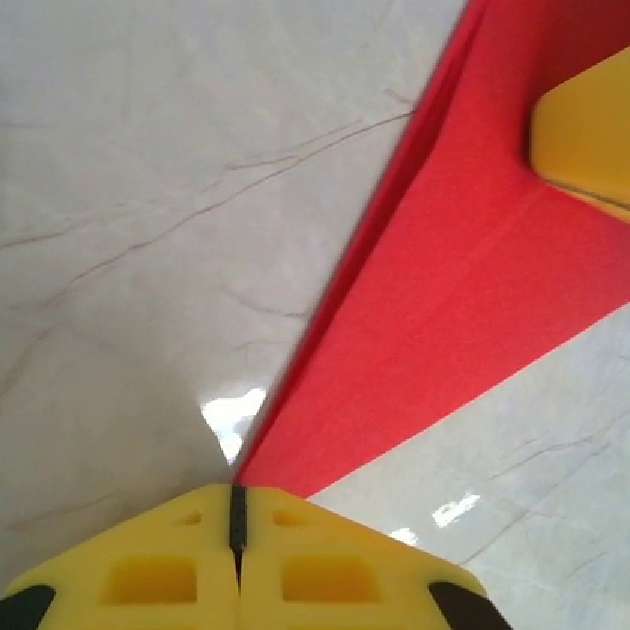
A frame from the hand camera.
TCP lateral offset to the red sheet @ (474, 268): Right 46 mm
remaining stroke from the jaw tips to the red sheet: 36 mm
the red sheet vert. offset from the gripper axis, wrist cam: Up 27 mm
